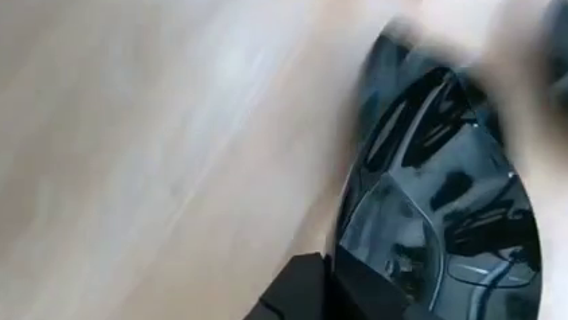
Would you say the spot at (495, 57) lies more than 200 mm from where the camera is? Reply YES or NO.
YES.
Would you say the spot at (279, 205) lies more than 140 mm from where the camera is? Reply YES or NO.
YES.
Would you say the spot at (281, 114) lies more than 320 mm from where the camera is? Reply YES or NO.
NO.
